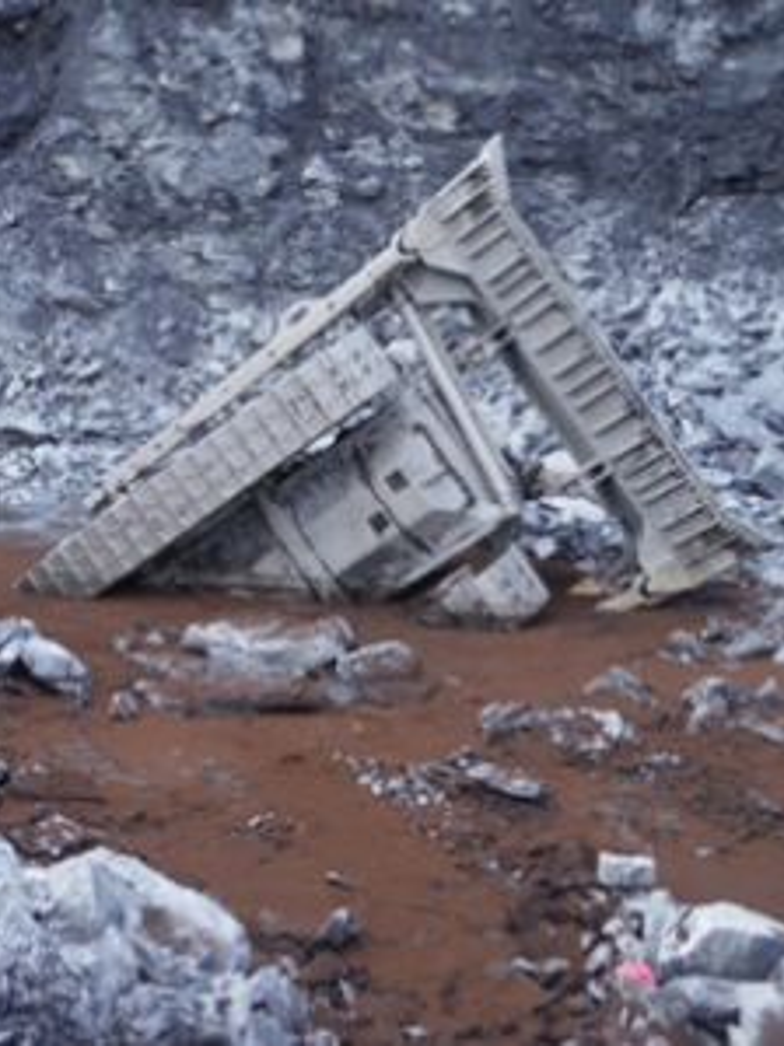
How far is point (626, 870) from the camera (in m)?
4.531
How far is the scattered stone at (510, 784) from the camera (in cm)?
560.2
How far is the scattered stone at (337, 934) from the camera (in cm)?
424.4
